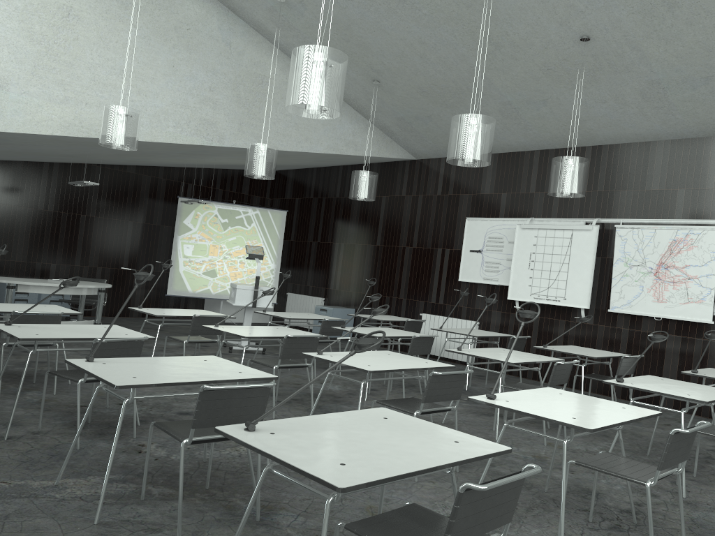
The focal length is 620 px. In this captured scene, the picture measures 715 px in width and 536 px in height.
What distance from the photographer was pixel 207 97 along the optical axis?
7.72 m

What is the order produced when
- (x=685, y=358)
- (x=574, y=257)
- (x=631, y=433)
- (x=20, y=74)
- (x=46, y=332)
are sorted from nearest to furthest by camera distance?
1. (x=46, y=332)
2. (x=631, y=433)
3. (x=20, y=74)
4. (x=685, y=358)
5. (x=574, y=257)

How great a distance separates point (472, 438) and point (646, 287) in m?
5.90

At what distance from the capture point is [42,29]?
6.39m

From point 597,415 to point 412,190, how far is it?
7593mm

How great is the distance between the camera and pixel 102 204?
35.7 feet

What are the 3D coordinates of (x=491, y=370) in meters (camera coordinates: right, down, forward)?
(1.15, 0.89, 5.34)

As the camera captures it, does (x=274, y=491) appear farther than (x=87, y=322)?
No

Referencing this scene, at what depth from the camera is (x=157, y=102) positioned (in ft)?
23.9

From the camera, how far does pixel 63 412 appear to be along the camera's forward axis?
4.62 meters

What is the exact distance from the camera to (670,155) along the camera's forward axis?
24.8 feet

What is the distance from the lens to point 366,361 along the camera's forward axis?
427 centimetres

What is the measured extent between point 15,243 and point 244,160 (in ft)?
12.8

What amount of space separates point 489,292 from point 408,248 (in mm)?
1784

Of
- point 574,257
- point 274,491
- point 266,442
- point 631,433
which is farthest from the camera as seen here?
point 574,257

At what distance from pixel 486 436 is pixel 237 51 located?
18.7ft

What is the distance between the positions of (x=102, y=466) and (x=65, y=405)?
1488mm

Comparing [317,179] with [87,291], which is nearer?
[87,291]

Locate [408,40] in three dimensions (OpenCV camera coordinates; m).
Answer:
(0.60, -2.70, 7.34)

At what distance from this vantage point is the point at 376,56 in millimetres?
7868

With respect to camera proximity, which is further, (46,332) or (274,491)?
(46,332)

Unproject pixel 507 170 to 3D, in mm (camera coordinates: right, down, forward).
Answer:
(2226, -1448, 9203)

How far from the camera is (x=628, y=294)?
7669 mm
